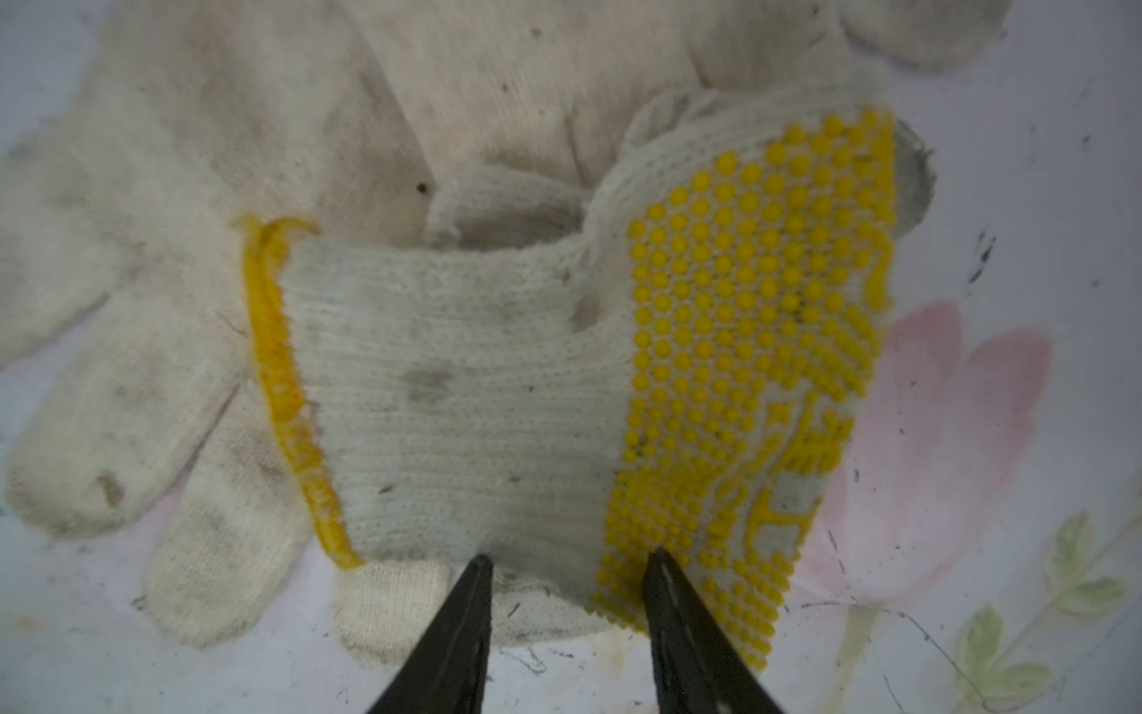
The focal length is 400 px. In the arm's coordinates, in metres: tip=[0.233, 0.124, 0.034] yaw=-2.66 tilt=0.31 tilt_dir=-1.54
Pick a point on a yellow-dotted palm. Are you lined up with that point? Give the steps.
Yellow-dotted palm: at (692, 373)
Going straight down, the gripper lands at: (568, 577)
Gap right in the image ≈ 0.020 m
Gap up in the image ≈ 0.051 m
Image right, in the arm's axes = (cos(yaw), sin(yaw)) = (cos(-2.66), sin(-2.66)) = (-0.886, -0.463)
Image up, in the arm's axes = (-sin(yaw), cos(yaw)) = (0.463, -0.886)
Move = gap right × image right + gap up × image up = 0.020 × (-0.886, -0.463) + 0.051 × (0.463, -0.886) = (0.006, -0.054) m
Goal = tip + move = (0.233, 0.124) + (0.006, -0.054) = (0.239, 0.070) m
Distance to move = √(0.006² + (-0.054)²) = 0.054 m
Lined up (within 0.02 m)? 0.054 ≥ 0.02, so no
